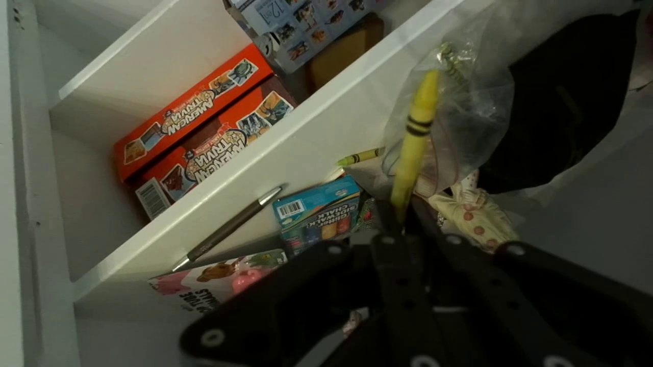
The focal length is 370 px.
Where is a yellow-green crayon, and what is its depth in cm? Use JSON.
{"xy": [360, 157], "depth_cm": 38.2}
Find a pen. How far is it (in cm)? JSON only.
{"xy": [231, 230], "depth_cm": 35.9}
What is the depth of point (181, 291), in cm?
40.1
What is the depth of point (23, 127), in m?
0.420
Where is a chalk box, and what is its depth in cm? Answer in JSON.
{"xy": [318, 209], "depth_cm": 37.0}
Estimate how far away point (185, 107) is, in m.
0.548
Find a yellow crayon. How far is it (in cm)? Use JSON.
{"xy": [418, 122], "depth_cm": 13.2}
